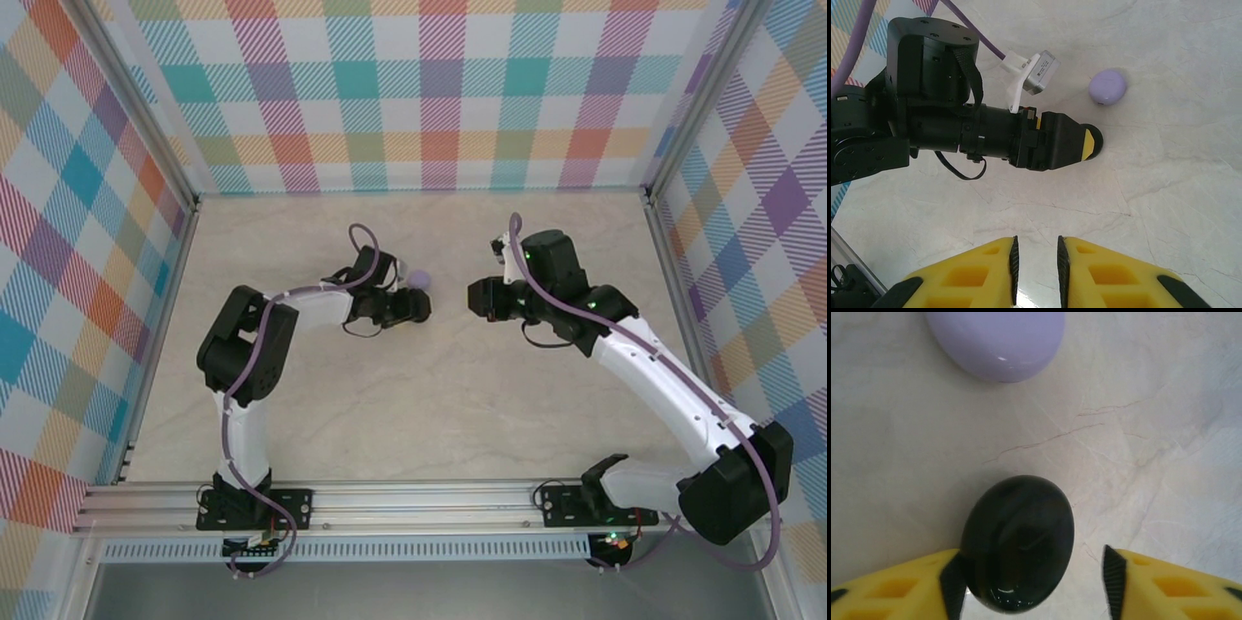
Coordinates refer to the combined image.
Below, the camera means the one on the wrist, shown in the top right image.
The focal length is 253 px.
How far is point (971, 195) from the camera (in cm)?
41.8
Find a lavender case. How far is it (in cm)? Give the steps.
Position in the image: (1107, 86)
Edges: (1089, 94), (1125, 80)
Size in the image = sqrt((1125 - 1089)**2 + (94 - 80)**2) = 39 px
Physical size ~ 5.0 cm
Depth = focal length * physical size / size in the image = 253 * 5.0 / 39 = 32.4 cm
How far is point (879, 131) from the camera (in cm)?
20.6
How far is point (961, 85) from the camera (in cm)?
22.0
